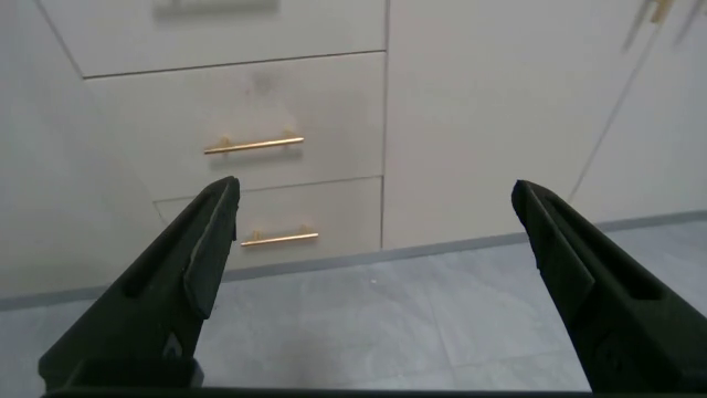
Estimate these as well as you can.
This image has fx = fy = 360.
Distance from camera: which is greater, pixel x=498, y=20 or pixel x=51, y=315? pixel x=51, y=315
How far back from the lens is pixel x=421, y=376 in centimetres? 69.1
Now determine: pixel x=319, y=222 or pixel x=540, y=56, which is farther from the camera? pixel x=319, y=222
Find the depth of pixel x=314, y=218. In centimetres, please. 72.8
